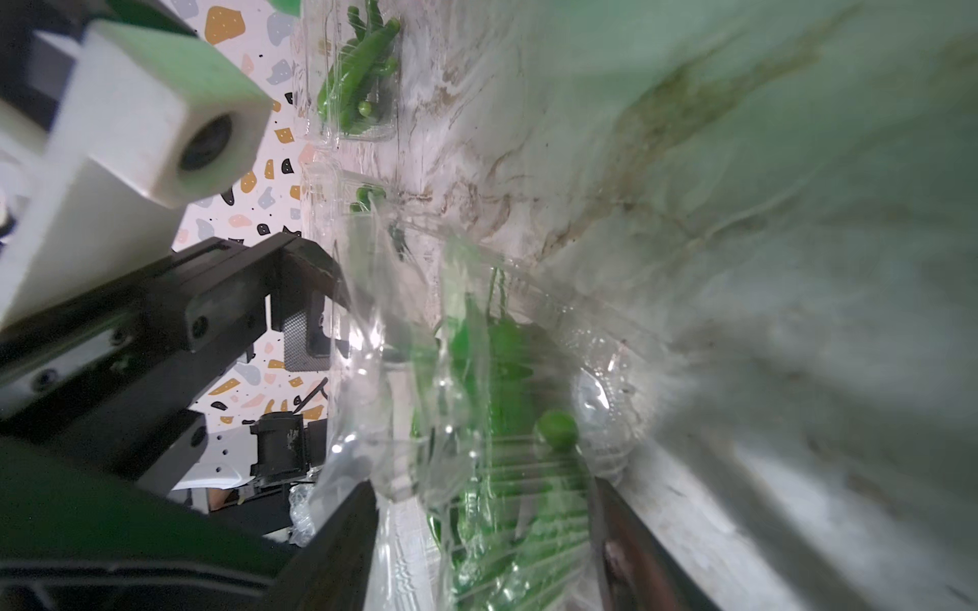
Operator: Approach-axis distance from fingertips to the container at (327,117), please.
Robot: 31.4 cm
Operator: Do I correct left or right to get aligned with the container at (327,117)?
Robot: Left
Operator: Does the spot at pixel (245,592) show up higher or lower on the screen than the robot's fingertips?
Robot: Lower
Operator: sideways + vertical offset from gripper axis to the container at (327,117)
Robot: 15.6 cm to the left, then 9.0 cm up
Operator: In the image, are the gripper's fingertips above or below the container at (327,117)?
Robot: Below
